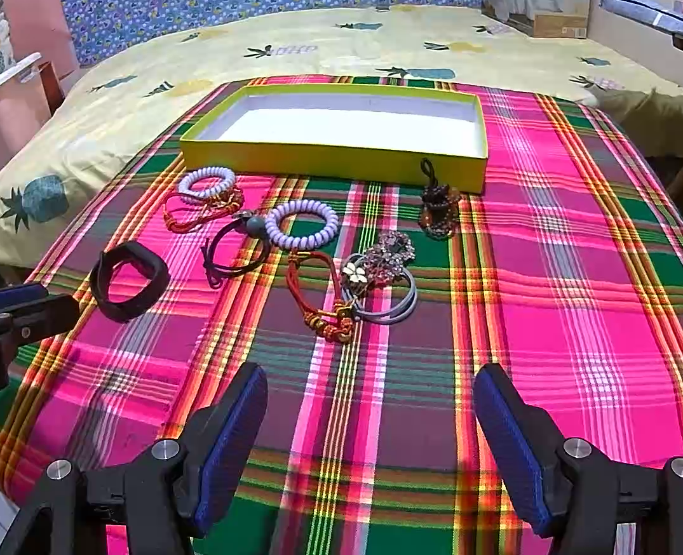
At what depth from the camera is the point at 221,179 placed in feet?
1.10

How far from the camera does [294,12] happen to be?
121.7 centimetres

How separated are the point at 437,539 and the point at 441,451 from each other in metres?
0.04

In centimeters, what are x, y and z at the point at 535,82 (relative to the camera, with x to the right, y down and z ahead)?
(42.7, -43.8, 71.5)

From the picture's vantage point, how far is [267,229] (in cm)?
27.4

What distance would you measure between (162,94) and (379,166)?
690mm

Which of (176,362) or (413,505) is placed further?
(176,362)

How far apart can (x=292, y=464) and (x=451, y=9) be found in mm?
1707

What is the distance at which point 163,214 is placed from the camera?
0.30 metres

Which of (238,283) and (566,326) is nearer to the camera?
(566,326)

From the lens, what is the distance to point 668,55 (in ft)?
2.61

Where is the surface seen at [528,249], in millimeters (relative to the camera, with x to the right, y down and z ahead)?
(132, -19, 254)

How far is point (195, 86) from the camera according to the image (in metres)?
0.76

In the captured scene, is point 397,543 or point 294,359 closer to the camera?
point 397,543

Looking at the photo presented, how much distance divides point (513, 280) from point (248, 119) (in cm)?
34.9

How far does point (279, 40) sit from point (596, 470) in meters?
1.23

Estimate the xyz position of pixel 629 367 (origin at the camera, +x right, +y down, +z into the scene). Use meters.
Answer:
(0.169, 0.055, 0.181)

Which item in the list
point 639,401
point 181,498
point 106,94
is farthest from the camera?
point 106,94

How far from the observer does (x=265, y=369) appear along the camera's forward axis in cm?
20.2

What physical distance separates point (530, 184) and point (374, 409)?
24.5cm

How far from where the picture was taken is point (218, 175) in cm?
33.8

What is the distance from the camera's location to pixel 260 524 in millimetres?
144

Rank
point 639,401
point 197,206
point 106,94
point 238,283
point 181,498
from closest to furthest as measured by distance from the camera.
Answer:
point 181,498 → point 639,401 → point 238,283 → point 197,206 → point 106,94
